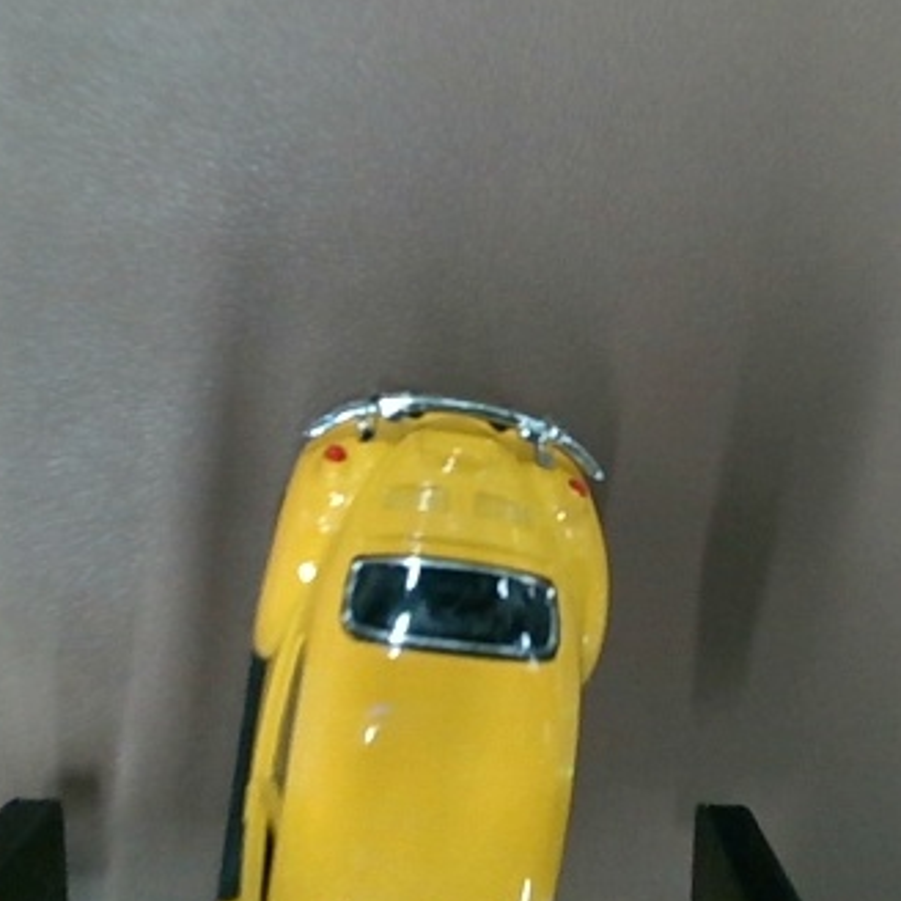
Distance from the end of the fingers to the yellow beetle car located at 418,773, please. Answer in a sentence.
The gap from the gripper tips to the yellow beetle car located at 418,773 is around 2.0 in.
